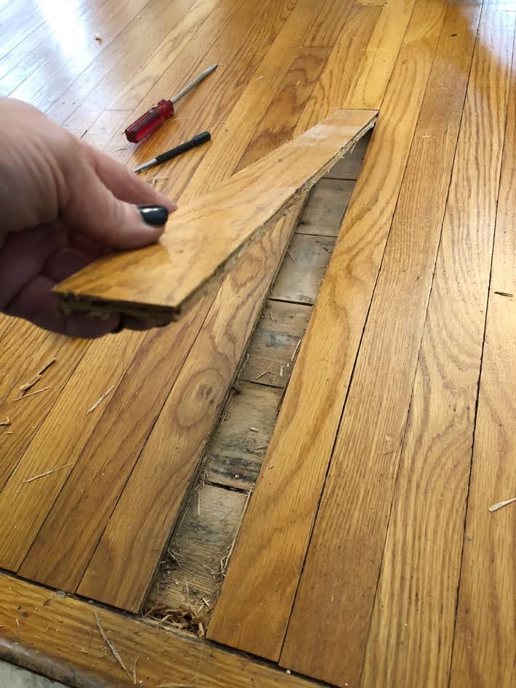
Which sits closer to the camera, the black handled tool or the cut out flooring piece near [213, 229], in this frame? Answer: the cut out flooring piece
Quick one: depth of the wood debris near [110, 644]? Answer: 65.6 centimetres
Depth estimate for the screwdriver near [161, 111], please. Answer: 107.7 centimetres
What distance is the spot at [153, 551] from the camera at? Answer: 69.1 centimetres
What depth does the camera see the spot at [498, 51] at? Answer: 105.3 centimetres
Taking depth into account, what's the distance between the black handled tool near [175, 151] and the cut out flooring piece near [213, 229]? Answer: 43.3 centimetres
